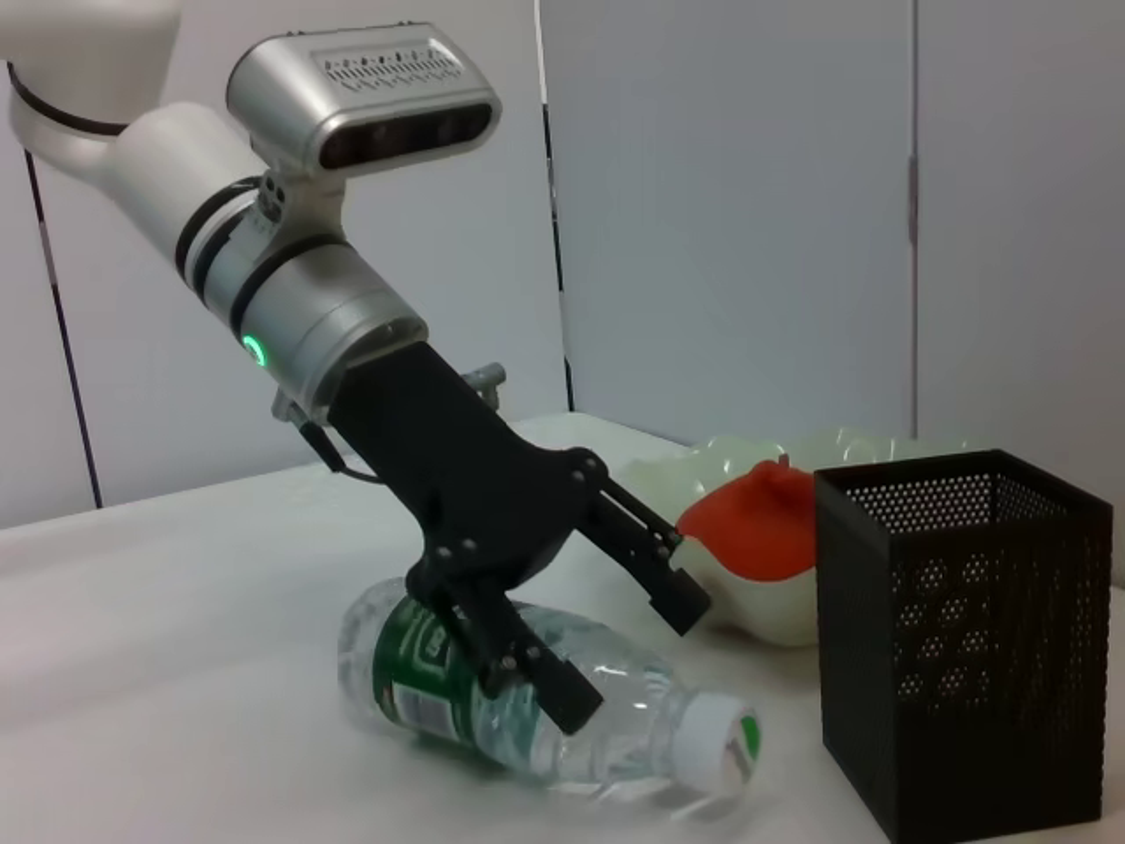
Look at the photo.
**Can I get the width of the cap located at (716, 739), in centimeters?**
About 3.1 cm.

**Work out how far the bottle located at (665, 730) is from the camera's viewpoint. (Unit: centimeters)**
About 35.6 cm.

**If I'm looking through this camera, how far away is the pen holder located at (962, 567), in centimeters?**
About 32.5 cm.

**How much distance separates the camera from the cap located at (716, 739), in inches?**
About 13.6 in.

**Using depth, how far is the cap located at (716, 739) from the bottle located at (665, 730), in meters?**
About 0.018 m.

